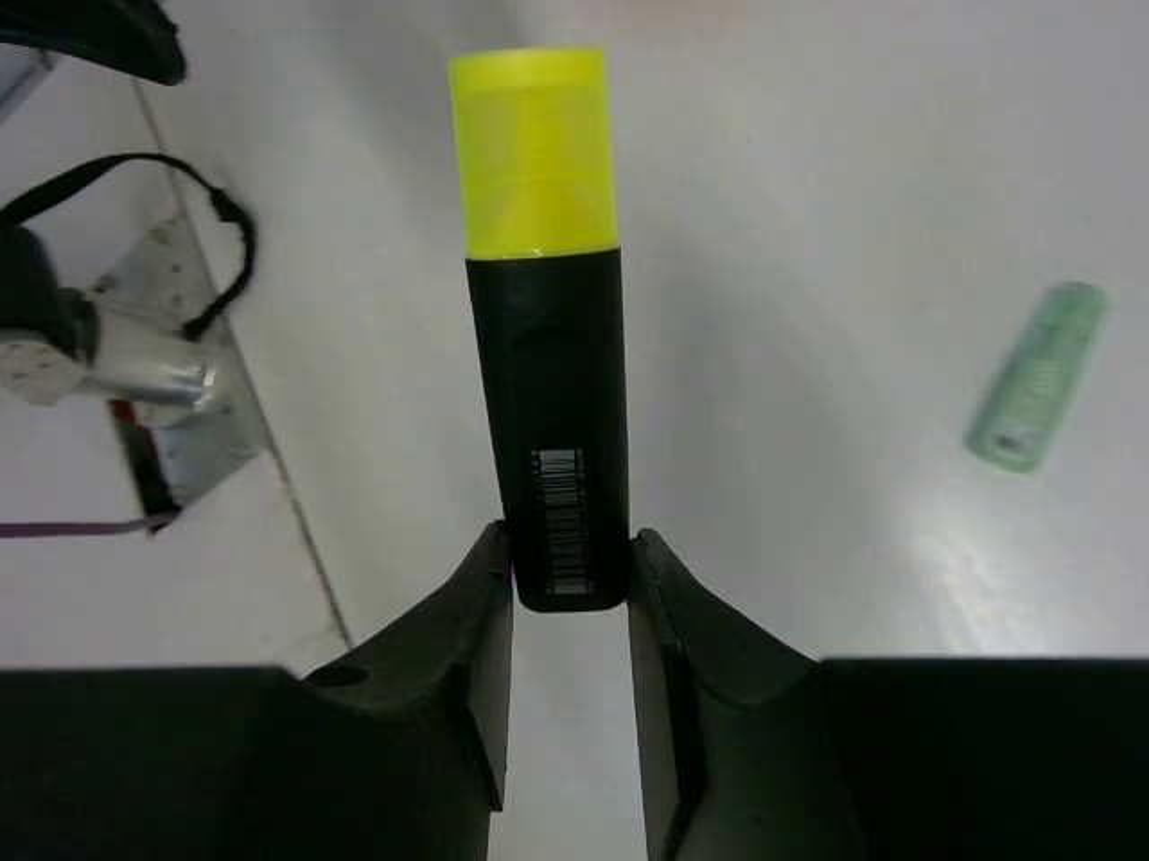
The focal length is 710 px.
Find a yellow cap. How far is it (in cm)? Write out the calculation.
Position in the image: (532, 106)
Endpoints: (526, 48), (541, 256)
Apparent span = √((541 − 526)² + (256 − 48)²) = 209 px
Physical span ≈ 3.1 cm
Distance = focal length × physical span / apparent span = 710 × 3.1 / 209 = 10.5 cm
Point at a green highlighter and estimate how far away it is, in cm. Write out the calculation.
Position in the image: (1015, 429)
Endpoints: (996, 466), (1087, 284)
Apparent span = √((1087 − 996)² + (466 − 284)²) = 203 px
Physical span ≈ 8.6 cm
Distance = focal length × physical span / apparent span = 710 × 8.6 / 203 = 30.1 cm
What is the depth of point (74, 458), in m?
0.54
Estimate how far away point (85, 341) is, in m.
0.41
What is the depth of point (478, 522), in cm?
40.7
